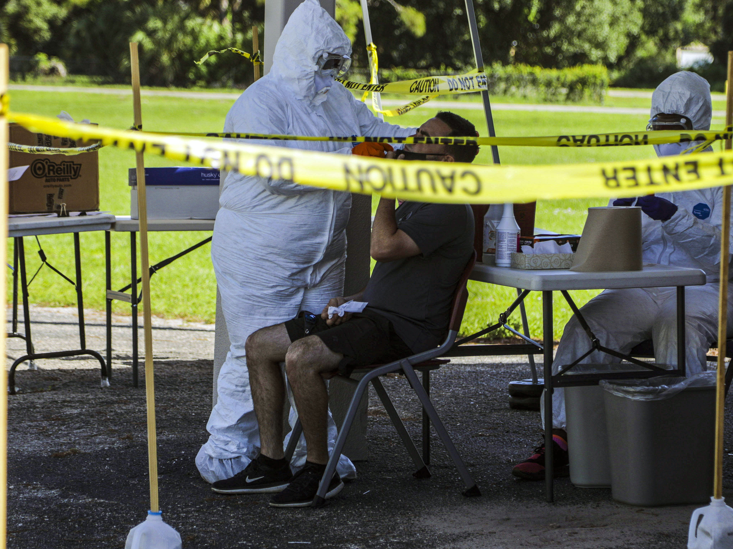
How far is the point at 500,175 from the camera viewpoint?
454 cm

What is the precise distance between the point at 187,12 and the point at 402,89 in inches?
2504

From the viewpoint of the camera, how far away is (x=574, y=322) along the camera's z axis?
9623 mm

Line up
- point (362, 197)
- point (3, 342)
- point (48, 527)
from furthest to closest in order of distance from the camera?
point (362, 197), point (48, 527), point (3, 342)

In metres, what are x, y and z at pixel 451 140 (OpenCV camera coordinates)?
(0.31, -0.48, 8.47)

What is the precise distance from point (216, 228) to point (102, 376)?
391cm

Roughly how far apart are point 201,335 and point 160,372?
2627 millimetres

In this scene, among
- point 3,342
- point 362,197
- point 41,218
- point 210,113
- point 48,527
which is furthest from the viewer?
point 210,113

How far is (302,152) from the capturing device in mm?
4715

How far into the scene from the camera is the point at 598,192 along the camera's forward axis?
454 cm

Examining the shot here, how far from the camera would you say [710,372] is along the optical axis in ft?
29.9

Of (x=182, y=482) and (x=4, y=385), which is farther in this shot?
(x=182, y=482)

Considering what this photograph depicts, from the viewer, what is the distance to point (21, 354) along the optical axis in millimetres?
14096

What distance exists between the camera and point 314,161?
4.40 meters

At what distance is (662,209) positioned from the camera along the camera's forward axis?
926cm

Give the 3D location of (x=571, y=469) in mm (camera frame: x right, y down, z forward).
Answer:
(793, 757, 9132)

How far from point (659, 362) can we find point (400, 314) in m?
1.21

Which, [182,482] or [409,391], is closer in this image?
[182,482]

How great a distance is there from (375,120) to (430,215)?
87 centimetres

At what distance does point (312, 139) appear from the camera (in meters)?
8.58

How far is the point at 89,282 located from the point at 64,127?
16691 mm

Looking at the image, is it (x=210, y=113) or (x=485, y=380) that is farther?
(x=210, y=113)

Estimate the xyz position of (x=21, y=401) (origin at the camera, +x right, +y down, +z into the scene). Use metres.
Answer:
(-1.74, 0.64, 11.93)
